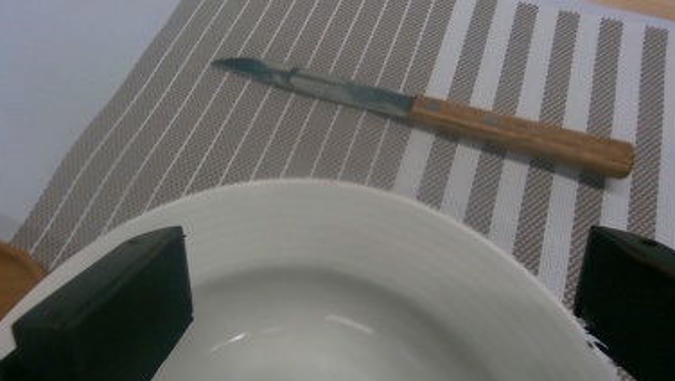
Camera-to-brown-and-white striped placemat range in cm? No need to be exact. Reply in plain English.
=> The distance from the camera to the brown-and-white striped placemat comes out to 19 cm.
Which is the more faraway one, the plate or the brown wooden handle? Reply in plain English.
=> Of the plate and the brown wooden handle, the one with the larger depth is the brown wooden handle.
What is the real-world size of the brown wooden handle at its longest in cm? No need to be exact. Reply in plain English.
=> Along its longest axis, the brown wooden handle measures 10 cm.
